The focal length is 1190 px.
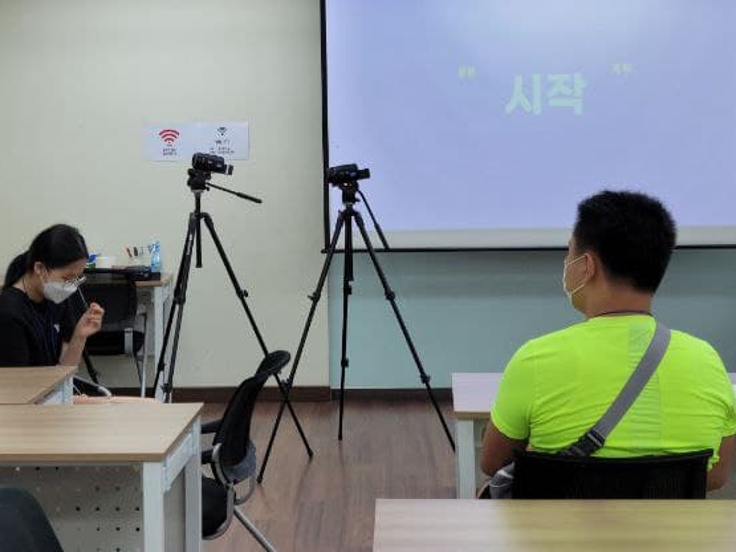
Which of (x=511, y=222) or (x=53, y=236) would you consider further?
(x=511, y=222)

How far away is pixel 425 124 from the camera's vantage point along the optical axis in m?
6.76

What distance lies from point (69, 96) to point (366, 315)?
7.17ft

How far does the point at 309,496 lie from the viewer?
519 cm

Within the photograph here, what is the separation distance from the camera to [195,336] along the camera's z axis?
7.09 metres

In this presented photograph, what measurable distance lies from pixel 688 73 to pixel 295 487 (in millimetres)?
3257

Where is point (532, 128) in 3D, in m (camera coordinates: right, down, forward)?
(0.94, -0.85, 6.77)

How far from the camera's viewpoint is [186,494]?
335 cm

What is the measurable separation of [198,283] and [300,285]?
23.8 inches

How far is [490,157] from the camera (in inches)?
267

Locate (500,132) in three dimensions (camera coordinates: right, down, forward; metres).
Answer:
(0.76, -0.83, 6.78)

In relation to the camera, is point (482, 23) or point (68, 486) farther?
point (482, 23)

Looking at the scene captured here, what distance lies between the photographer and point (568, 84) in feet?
22.1

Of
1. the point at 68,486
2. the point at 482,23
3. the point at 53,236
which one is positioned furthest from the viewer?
the point at 482,23

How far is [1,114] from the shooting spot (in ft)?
22.8

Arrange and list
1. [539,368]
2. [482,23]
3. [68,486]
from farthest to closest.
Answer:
[482,23] → [68,486] → [539,368]

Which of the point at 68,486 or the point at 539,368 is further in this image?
the point at 68,486

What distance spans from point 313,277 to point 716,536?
16.0 feet

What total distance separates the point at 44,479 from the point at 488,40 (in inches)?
166

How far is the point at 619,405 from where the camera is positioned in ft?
8.33

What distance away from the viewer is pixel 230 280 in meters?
6.93

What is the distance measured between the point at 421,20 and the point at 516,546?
4.87 meters

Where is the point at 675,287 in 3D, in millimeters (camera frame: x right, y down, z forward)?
(1770, 55, 6969)
